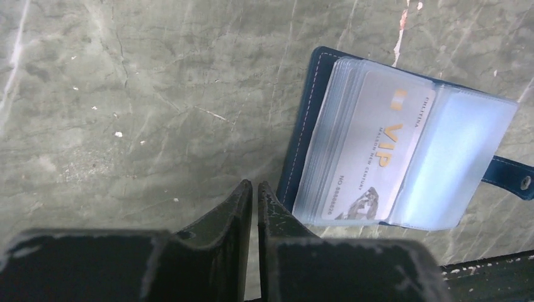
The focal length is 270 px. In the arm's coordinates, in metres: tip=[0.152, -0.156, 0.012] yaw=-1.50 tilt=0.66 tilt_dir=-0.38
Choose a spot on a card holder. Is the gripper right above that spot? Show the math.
Card holder: pixel (509, 174)
Where the gripper would land: (251, 178)
Offset right in the image ≈ 0.174 m
Offset up in the image ≈ -0.006 m
Image right, in the arm's axes = (cos(yaw), sin(yaw)) = (cos(-1.50), sin(-1.50)) = (0.071, -0.997)
Image up, in the arm's axes = (-sin(yaw), cos(yaw)) = (0.997, 0.071)
Move = offset right * image right + offset up * image up = 0.174 * (0.071, -0.997) + (-0.006) * (0.997, 0.071) = (0.006, -0.174) m
New position = tip + move = (0.152, -0.156) + (0.006, -0.174) = (0.158, -0.330) m
Length of the move = sqrt(0.006^2 + (-0.174)^2) = 0.174 m
Lined up (within 0.02 m)? 0.174 >= 0.02, so no
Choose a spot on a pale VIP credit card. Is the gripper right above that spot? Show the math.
Pale VIP credit card: pixel (395, 97)
Where the gripper would land: (251, 178)
Offset right in the image ≈ 0.078 m
Offset up in the image ≈ 0.047 m
Image right, in the arm's axes = (cos(yaw), sin(yaw)) = (cos(-1.50), sin(-1.50)) = (0.071, -0.997)
Image up, in the arm's axes = (-sin(yaw), cos(yaw)) = (0.997, 0.071)
Move = offset right * image right + offset up * image up = 0.078 * (0.071, -0.997) + 0.047 * (0.997, 0.071) = (0.052, -0.074) m
New position = tip + move = (0.152, -0.156) + (0.052, -0.074) = (0.204, -0.230) m
Length of the move = sqrt(0.052^2 + (-0.074)^2) = 0.090 m
Lined up (within 0.02 m)? 0.090 >= 0.02, so no
